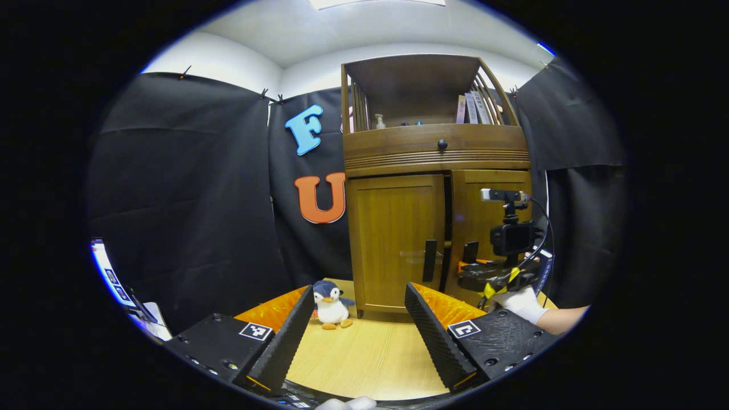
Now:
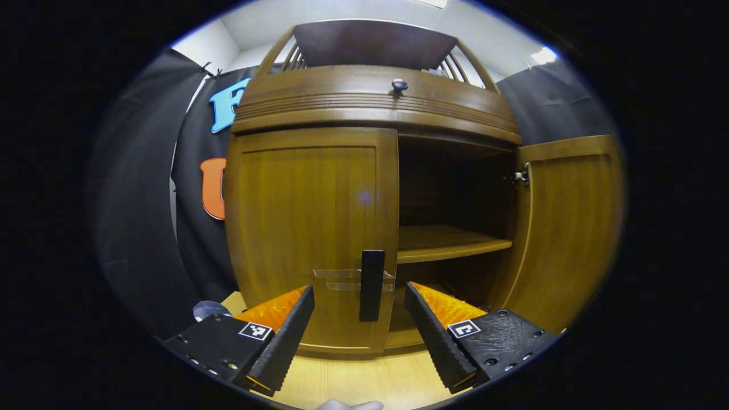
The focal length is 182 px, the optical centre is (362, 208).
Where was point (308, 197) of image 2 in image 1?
[399, 214]
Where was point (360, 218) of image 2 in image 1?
[426, 224]
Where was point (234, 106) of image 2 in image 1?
[312, 132]
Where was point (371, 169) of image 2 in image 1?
[431, 199]
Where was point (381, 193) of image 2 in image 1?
[436, 211]
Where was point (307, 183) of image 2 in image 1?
[398, 207]
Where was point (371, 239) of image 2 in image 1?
[432, 234]
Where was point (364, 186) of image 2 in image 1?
[428, 208]
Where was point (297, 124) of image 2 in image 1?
[388, 174]
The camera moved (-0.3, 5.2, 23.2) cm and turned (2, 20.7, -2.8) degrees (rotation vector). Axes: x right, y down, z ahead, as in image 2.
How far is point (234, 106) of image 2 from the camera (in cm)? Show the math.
In image 1: (312, 132)
Lens distortion: too large to triangulate
Depth by eye ≈ 55.3 cm
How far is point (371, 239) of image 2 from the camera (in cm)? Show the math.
In image 1: (432, 234)
Lens distortion: small
With the camera's turn undone = (432, 234) rotated by (-2, -20.7, 2.8) degrees = (362, 240)
Disparity in x = 362 - 371 = -9 px, too small to triangulate
Depth by eye ≈ 23.8 cm
